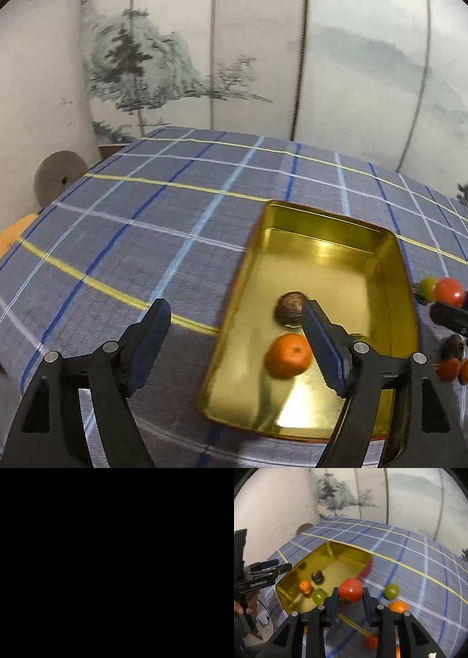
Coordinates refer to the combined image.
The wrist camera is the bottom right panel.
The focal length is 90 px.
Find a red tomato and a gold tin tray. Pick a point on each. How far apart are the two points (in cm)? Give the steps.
Red tomato: at (351, 590), depth ≈ 10.0 cm
Gold tin tray: at (295, 570), depth ≈ 23.6 cm
Difference in the image plane ≈ 16.7 cm
Depth difference = 23.6 - 10.0 = 13.6 cm
Straight-line distance = √(difference in the image plane² + depth difference²) = √(16.7² + 13.6²) = 21.5 cm
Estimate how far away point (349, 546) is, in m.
0.258
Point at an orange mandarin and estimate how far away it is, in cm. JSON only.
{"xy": [305, 587], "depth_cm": 20.3}
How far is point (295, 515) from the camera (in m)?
1.256
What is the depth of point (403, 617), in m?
0.058
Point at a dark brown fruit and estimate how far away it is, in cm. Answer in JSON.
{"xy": [316, 575], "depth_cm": 23.3}
